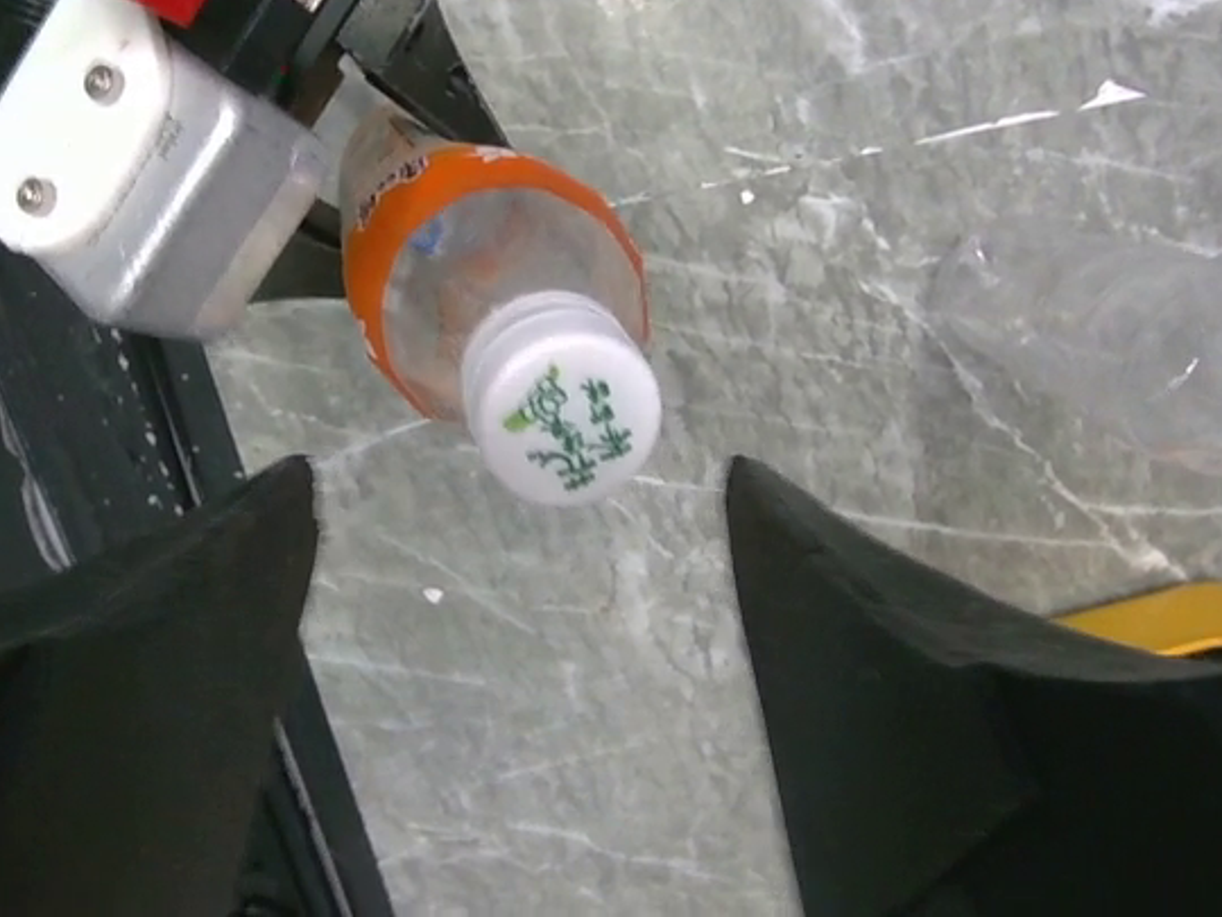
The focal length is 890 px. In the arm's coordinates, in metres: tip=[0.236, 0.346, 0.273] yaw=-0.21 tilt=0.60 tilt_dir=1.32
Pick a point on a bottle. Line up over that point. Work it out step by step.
Bottle: pixel (492, 270)
Spot straight below the gripper: (518, 478)
Gap right in the image ≈ -0.005 m
Gap up in the image ≈ 0.032 m
Image right, in the arm's axes = (cos(yaw), sin(yaw)) = (cos(-0.21), sin(-0.21)) = (0.978, -0.208)
Image up, in the arm's axes = (-sin(yaw), cos(yaw)) = (0.208, 0.978)
Move = gap right × image right + gap up × image up = -0.005 × (0.978, -0.208) + 0.032 × (0.208, 0.978) = (0.002, 0.032) m
New position = tip + move = (0.236, 0.346) + (0.002, 0.032) = (0.238, 0.378) m
Length of the move = √(0.002² + 0.032²) = 0.032 m
Lined up to begin with (within 0.02 m)? 0.032 ≥ 0.02, so no
